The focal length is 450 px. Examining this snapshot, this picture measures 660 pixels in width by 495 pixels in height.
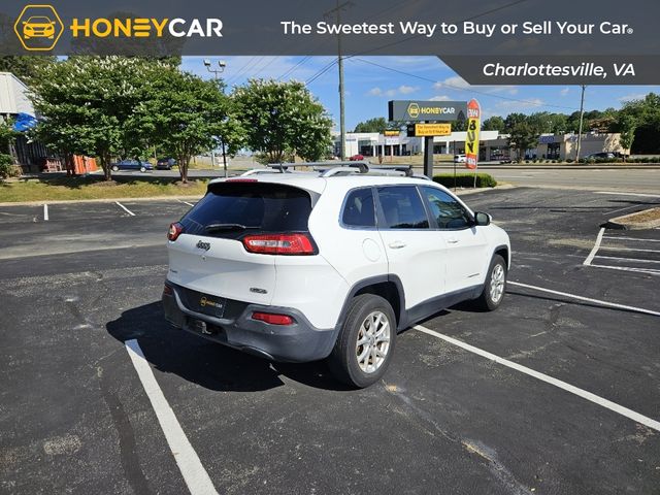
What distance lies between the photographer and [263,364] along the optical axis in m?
4.19

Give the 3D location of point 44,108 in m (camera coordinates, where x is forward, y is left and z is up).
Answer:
(23.12, 14.56, 7.08)

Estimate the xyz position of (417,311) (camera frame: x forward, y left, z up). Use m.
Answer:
(4.27, -0.82, -0.61)

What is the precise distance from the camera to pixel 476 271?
5160 mm

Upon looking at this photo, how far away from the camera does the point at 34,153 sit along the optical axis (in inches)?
1531

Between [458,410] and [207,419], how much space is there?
6.09ft

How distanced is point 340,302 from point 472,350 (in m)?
1.83

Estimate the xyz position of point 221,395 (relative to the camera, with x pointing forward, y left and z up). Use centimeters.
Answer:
(362, 87, -118)

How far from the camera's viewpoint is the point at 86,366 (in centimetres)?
414

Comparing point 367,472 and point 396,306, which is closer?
point 367,472

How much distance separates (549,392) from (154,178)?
2953 centimetres

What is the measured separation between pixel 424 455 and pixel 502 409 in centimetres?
88

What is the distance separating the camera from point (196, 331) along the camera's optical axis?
12.1 ft

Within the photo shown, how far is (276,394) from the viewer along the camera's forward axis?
12.0ft

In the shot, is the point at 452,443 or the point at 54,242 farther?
the point at 54,242

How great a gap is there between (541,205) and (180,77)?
65.0 ft

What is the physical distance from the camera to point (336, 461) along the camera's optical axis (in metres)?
2.83

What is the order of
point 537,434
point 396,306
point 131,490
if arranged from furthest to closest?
1. point 396,306
2. point 537,434
3. point 131,490

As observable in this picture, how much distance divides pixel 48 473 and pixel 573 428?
135 inches

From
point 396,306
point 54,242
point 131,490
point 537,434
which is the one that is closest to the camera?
point 131,490

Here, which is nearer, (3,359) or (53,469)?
(53,469)

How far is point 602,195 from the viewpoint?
20797 millimetres

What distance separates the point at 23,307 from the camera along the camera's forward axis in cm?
585
